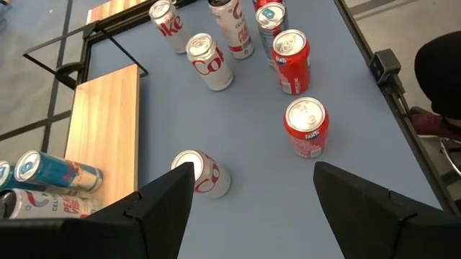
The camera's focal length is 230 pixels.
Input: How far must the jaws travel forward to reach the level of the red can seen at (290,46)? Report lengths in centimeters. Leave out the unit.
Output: 31.2
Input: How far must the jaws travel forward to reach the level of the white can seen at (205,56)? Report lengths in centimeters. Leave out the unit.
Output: 37.1
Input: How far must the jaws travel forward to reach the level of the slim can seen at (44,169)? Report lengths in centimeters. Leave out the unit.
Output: 23.2
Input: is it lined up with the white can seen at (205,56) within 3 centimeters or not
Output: nope
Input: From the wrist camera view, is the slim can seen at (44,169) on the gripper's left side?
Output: yep
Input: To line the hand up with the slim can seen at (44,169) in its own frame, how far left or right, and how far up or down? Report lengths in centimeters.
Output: left: 31.6, then down: 13.0
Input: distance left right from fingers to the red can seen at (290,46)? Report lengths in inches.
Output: right: 3.3
